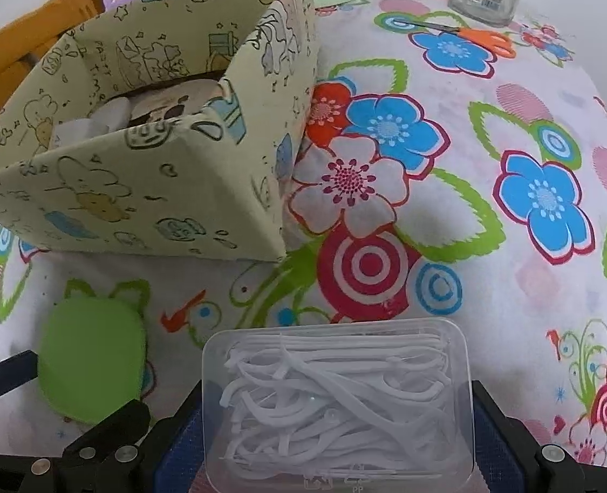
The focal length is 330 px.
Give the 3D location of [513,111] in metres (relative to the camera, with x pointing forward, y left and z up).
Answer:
(0.212, -0.162, 0.116)

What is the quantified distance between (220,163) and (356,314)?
9.8cm

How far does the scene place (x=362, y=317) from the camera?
15.7 cm

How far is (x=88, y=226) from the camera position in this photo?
14.3 cm

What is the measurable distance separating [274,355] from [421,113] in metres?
0.194

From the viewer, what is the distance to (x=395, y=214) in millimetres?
180

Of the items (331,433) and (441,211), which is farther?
(441,211)

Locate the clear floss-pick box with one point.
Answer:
[338,412]

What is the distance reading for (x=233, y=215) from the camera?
0.122 meters

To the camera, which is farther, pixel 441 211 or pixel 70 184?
pixel 441 211

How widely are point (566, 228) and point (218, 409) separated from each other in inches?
8.63

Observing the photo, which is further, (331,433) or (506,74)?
(506,74)

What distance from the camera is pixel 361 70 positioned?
0.241 meters

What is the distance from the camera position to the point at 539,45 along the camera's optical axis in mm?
266

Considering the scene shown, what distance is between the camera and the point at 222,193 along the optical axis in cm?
11.0

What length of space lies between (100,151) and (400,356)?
0.120 m

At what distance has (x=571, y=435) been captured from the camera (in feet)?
0.370

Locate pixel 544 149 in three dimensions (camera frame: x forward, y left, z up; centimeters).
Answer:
(19.4, -17.5, 8.1)

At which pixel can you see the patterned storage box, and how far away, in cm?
[127,197], 11.6 cm
